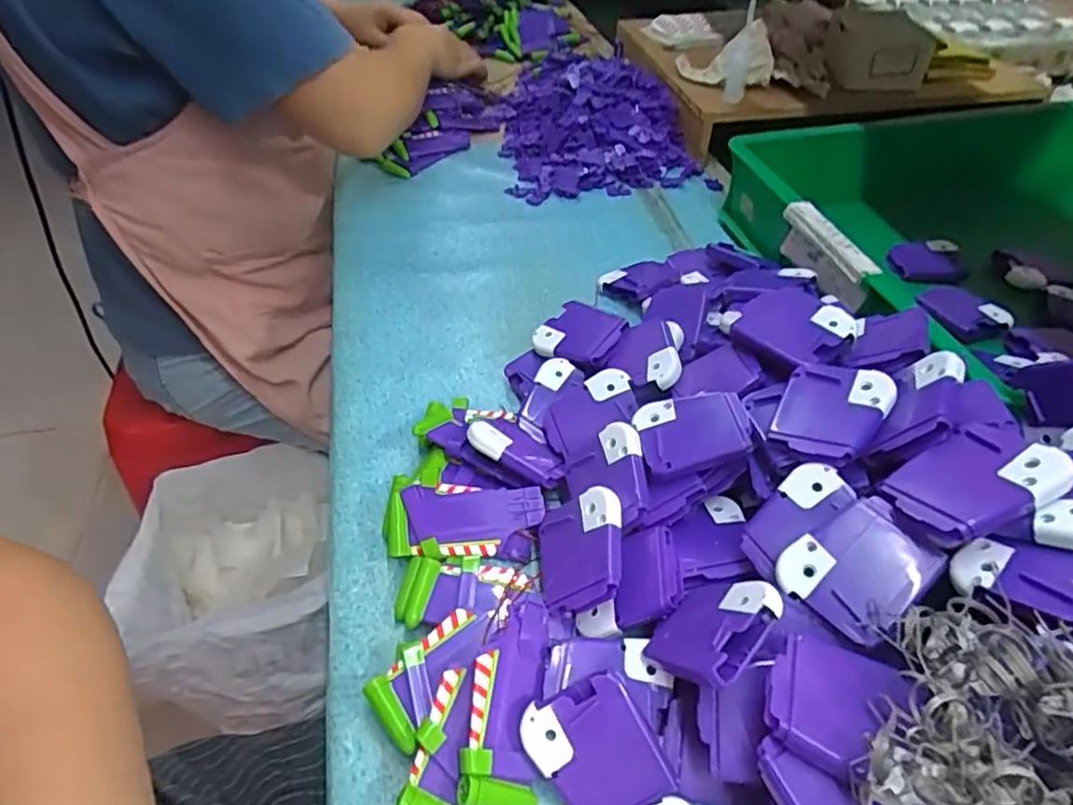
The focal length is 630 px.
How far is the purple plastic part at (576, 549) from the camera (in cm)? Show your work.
Edge pixels: (584, 491), (584, 610)
Actual size ≈ 6.4 cm
Size in pixels = 610 - 491 = 119 px
Distance from the camera = focal length · actual size / size in pixels = 630 · 6.4 / 119 = 33.9 cm
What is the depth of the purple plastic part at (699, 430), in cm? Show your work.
Edge pixels: (641, 447), (749, 419)
Actual size ≈ 6.4 cm
Size in pixels = √((749 - 641)² + (447 - 419)²) = 112 px
Distance from the camera = focal length · actual size / size in pixels = 630 · 6.4 / 112 = 36.0 cm
